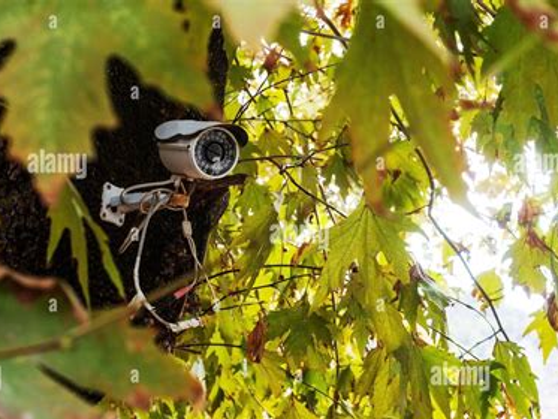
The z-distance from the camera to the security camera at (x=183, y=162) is 5 feet.
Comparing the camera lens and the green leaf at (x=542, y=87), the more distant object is the camera lens.
